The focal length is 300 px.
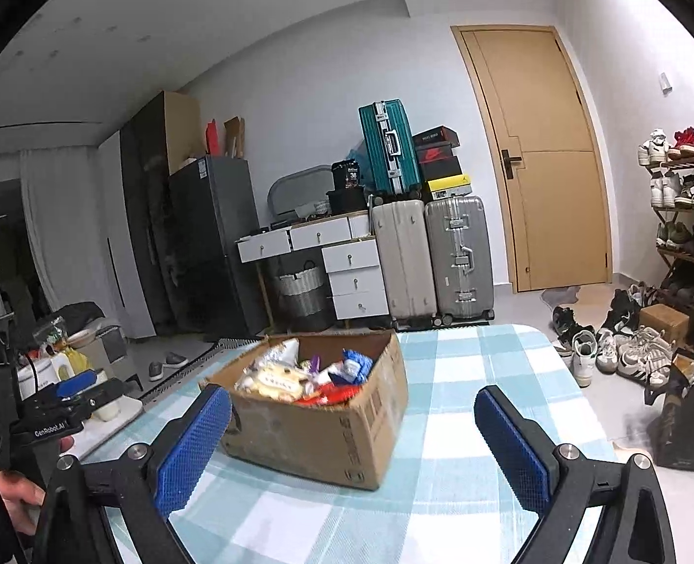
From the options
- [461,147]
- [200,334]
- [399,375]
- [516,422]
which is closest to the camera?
[516,422]

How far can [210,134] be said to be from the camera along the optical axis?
245.6cm

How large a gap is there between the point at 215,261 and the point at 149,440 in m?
2.14

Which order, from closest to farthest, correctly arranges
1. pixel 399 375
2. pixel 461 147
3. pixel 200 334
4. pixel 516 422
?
pixel 516 422 < pixel 399 375 < pixel 461 147 < pixel 200 334

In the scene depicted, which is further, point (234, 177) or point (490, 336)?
point (234, 177)

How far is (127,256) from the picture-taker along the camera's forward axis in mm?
2779

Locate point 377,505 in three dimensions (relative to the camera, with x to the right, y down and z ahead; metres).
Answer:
(0.029, 0.219, 0.235)

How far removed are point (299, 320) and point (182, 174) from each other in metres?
1.67

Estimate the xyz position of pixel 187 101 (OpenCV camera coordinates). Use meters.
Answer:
(-1.703, -1.976, 2.480)

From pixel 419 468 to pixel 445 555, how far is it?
0.383 ft

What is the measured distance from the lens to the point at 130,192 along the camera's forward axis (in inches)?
102.36

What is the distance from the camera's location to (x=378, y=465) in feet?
0.83

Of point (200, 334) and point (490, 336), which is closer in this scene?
point (490, 336)

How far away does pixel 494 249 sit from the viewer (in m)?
2.20

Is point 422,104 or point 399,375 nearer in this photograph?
point 399,375

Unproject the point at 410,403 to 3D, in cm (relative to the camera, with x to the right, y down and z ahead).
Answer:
(9.2, 17.4, 40.3)

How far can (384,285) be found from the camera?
2036 mm

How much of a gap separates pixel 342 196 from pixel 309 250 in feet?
1.65

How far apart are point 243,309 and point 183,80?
8.876 ft

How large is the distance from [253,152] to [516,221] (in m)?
2.39

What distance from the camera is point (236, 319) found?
94.13 inches

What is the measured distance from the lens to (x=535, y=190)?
200.7cm

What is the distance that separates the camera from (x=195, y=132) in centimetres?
260.0
